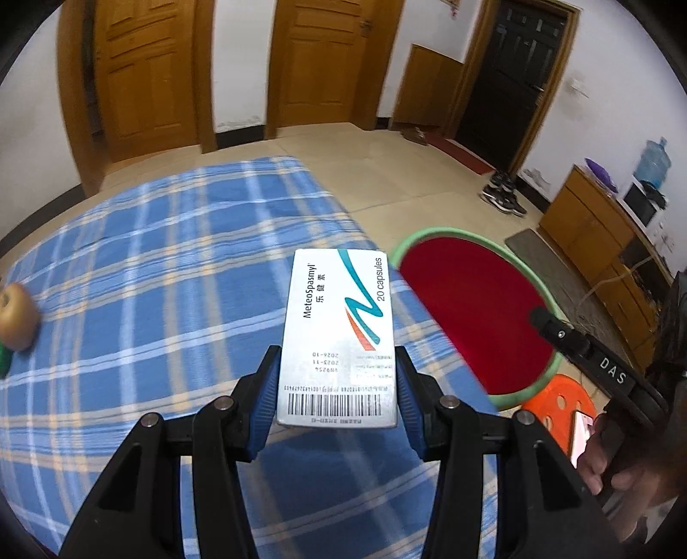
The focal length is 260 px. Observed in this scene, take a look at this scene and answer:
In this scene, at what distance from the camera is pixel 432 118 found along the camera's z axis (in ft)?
7.100

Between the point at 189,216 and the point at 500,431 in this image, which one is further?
the point at 189,216

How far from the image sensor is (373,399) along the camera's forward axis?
0.318 ft

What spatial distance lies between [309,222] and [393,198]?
1.174 metres

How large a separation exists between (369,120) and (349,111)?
21.9 centimetres

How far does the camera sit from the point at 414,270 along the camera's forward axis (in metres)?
0.330

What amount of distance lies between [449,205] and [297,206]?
4.503ft

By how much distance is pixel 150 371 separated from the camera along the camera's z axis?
0.154 meters

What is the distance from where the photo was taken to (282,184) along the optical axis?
1.027ft

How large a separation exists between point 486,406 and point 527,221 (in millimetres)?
1926

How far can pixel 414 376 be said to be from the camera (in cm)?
9.0

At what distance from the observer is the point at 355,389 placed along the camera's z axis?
0.099 meters

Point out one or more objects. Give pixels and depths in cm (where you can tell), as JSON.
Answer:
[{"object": "blue plaid tablecloth", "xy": [172, 280], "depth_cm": 20.5}, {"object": "white medicine box", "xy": [339, 327], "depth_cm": 11.3}, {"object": "brownish fruit", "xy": [17, 316]}]

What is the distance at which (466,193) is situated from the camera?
1.566m

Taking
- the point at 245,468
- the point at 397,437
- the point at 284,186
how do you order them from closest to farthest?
the point at 245,468 → the point at 397,437 → the point at 284,186

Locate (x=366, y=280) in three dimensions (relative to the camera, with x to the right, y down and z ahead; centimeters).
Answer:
(1.3, -0.2, 12.6)

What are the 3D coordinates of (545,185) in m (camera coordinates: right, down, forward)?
(1.750, -0.844, 1.618)

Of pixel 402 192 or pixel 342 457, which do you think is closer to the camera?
pixel 342 457
